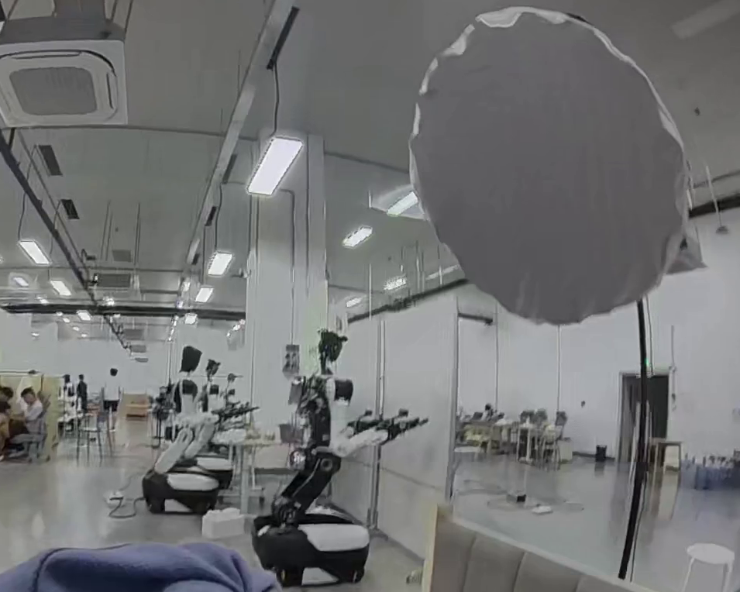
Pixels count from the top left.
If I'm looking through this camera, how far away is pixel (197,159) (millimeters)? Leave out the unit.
7152
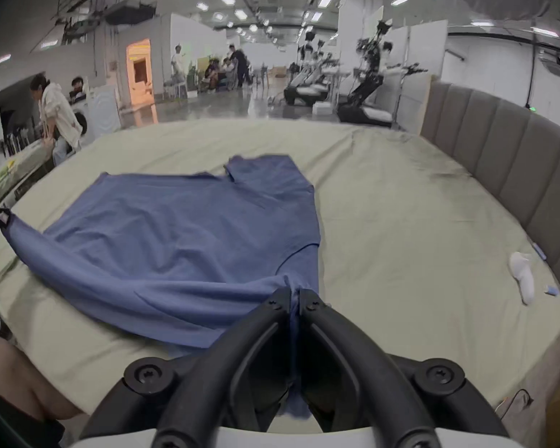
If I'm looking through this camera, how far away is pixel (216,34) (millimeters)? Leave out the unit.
4845
